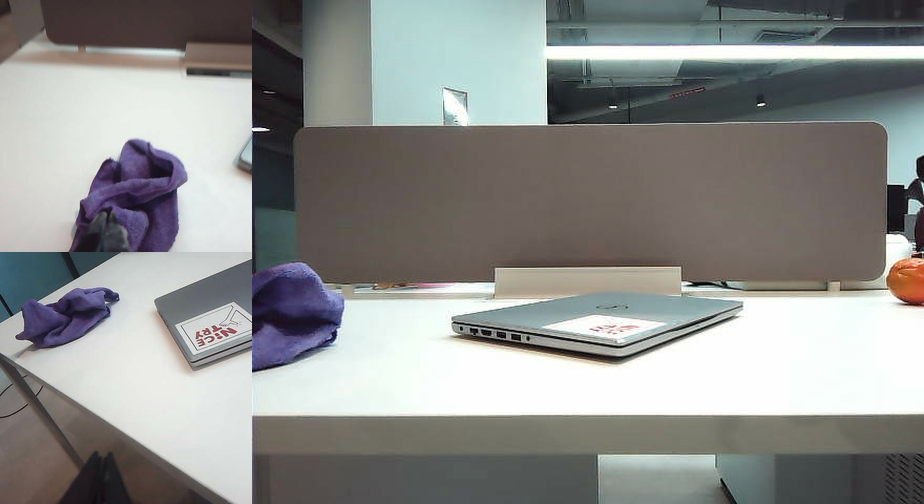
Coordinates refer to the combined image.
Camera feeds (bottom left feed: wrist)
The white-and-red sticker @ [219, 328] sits 31.7 cm from the gripper's fingertips.
